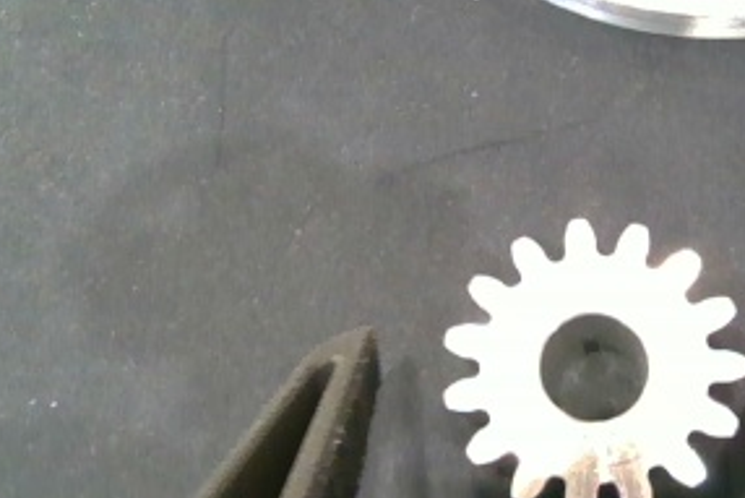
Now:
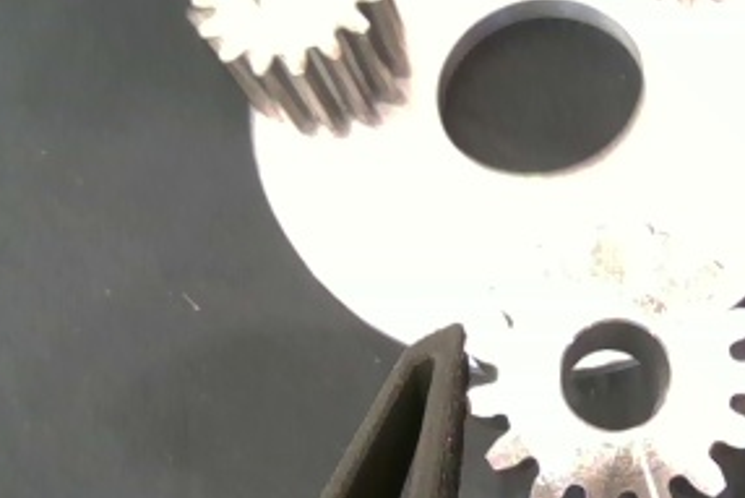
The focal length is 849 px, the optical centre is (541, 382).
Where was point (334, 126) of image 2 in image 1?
out of view
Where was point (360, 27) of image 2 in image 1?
out of view
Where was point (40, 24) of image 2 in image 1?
out of view
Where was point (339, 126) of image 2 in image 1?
out of view
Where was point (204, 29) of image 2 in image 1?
out of view
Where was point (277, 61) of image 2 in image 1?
out of view
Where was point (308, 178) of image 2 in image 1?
out of view
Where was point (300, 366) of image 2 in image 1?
out of view
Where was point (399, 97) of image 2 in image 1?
out of view
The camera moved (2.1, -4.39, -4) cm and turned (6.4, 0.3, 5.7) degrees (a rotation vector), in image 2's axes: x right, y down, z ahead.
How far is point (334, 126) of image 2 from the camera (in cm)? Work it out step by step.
Same point in image 1: out of view, so can't triangulate
Depth ≈ 19.3 cm
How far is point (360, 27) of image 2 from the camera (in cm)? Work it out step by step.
Same point in image 1: out of view, so can't triangulate
Depth ≈ 17.4 cm
